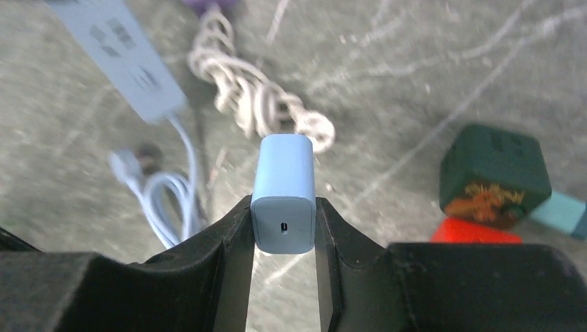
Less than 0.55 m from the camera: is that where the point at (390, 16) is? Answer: Yes
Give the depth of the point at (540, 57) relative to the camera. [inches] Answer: Roughly 10.2 in from the viewpoint.
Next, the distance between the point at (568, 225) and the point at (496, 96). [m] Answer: Around 0.118 m.
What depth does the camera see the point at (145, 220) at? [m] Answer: Approximately 0.339 m.
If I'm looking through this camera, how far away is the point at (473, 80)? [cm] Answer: Roughly 27.0 cm.
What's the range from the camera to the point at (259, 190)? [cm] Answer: About 12.3 cm.
